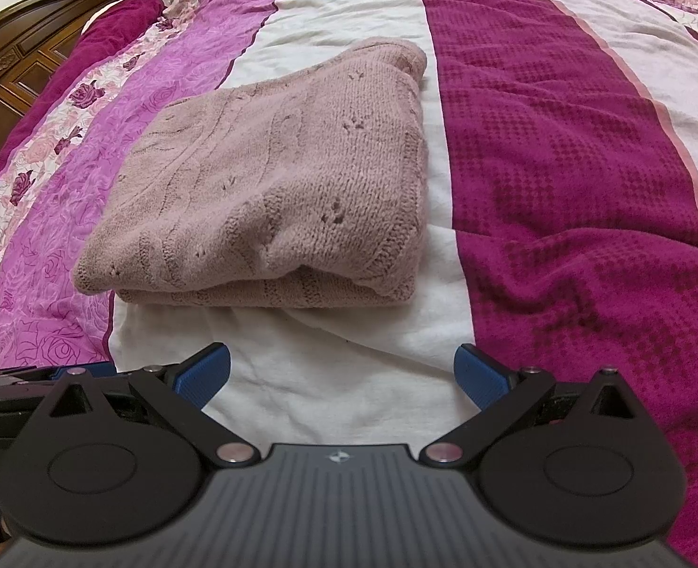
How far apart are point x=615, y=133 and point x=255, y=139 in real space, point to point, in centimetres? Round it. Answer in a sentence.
The Euclidean distance from point x=615, y=133 to point x=255, y=139 measures 25 cm.
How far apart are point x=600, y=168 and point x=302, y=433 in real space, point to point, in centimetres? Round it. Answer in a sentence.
The Euclidean distance from point x=600, y=168 to point x=302, y=433 measures 23 cm.
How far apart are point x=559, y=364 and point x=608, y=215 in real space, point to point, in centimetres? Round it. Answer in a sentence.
The Euclidean distance from point x=559, y=364 to point x=608, y=215 measures 10 cm.
